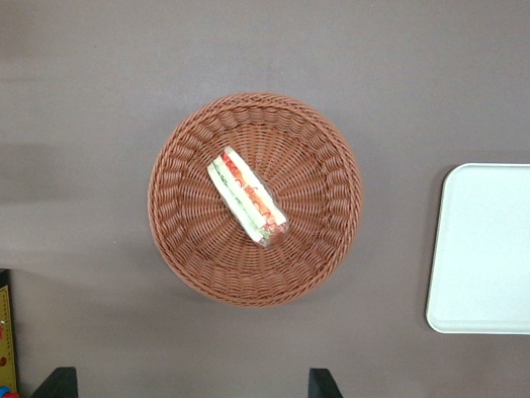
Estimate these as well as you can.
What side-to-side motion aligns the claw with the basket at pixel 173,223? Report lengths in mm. left 61 mm
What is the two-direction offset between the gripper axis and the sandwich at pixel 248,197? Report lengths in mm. right 43 mm, up 60 mm
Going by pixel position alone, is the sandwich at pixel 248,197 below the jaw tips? no
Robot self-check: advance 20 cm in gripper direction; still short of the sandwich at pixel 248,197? yes
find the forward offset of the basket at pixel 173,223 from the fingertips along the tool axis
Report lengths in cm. 41.9 cm
